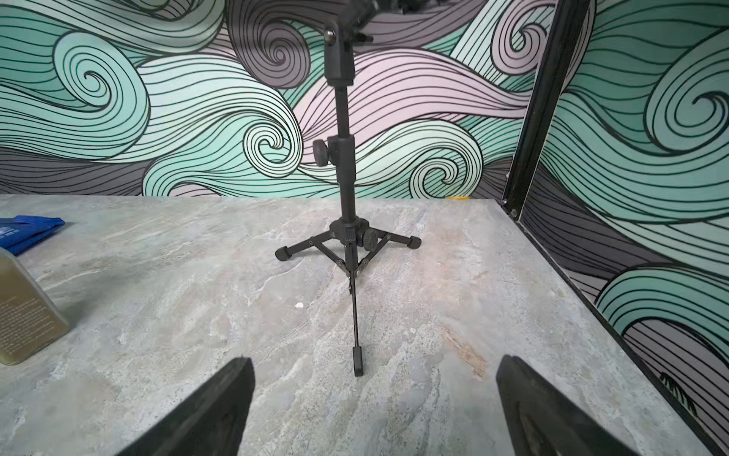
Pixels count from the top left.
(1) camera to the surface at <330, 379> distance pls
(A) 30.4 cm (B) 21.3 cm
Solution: B
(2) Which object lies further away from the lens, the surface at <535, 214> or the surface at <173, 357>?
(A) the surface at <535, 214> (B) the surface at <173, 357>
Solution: A
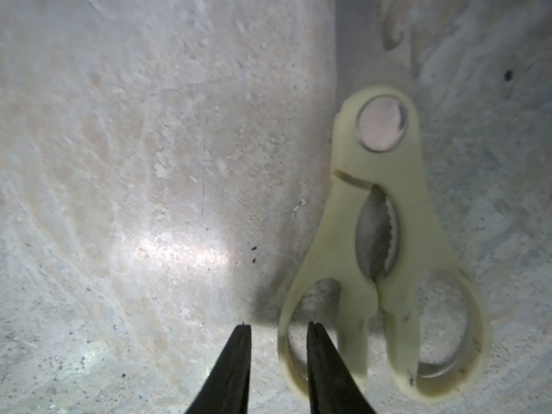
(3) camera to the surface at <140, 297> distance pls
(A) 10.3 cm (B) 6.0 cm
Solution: A
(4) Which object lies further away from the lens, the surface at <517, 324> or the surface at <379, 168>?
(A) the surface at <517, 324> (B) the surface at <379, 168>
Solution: A
